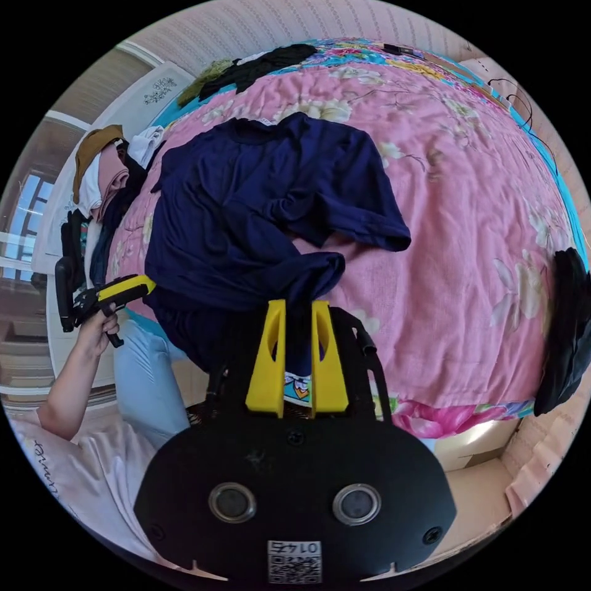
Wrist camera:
### Compute the norm of the vector from the spot at 427,309 to the spot at 380,210. I need it in centimetres. Round it. Format: JSON
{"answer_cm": 11}

### Which would the camera see as farther away: the spot at 427,309 or the spot at 354,184? Format: JSON
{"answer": "spot at 354,184"}

### What's the distance to the spot at 245,160 from the camera position? I need it in centimetres. Round it. Format: JSON
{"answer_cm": 23}

### Depth estimate for the spot at 301,237, please. I need it in centimetres. Round it. Format: JSON
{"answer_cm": 18}

### Checking: how far is the spot at 240,185 from my camera right now? I need it in centimetres. Round it. Format: JSON
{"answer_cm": 22}

### The spot at 245,160 from the spot at 301,237, distance? I need it in centimetres. Round it. Format: JSON
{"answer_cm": 19}

### In this image, is the spot at 380,210 over 24 centimetres away from the camera? Format: JSON
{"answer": false}

### Depth reading at the spot at 348,165? I need it in centimetres. Round it. Format: JSON
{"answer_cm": 17}

